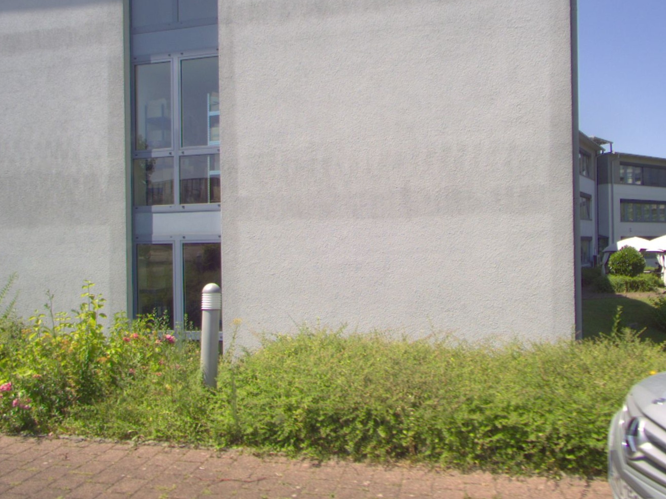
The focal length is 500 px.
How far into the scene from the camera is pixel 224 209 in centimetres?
875

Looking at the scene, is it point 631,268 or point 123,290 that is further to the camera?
point 631,268

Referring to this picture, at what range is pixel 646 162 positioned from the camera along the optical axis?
44353mm

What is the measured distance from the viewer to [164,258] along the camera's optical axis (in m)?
10.5

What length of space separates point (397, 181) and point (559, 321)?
10.5ft

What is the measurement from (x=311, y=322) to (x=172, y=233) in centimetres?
305

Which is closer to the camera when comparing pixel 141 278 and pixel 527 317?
pixel 527 317

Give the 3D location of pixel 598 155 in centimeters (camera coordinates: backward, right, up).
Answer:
(-4257, 2319, 794)

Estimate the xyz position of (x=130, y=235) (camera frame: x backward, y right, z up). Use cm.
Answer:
(-938, -374, 25)

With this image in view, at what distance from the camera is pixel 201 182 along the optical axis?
10300 millimetres

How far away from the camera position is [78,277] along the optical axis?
9.56m

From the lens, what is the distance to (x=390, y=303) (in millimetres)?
8012

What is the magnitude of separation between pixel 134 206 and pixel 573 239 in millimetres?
7583

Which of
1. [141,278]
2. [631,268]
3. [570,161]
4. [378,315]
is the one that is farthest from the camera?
[631,268]

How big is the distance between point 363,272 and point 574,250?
10.6 feet

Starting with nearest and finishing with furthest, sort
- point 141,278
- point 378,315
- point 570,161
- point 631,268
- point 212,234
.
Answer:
1. point 570,161
2. point 378,315
3. point 212,234
4. point 141,278
5. point 631,268

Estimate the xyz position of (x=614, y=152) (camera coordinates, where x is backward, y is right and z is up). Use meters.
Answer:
(-41.63, 24.09, 8.01)

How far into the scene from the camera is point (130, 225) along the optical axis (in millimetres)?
9385

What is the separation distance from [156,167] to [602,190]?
4249 centimetres

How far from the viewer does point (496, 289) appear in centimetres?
759

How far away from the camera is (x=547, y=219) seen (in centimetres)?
737

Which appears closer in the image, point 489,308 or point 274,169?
point 489,308

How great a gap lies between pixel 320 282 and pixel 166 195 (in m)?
3.64
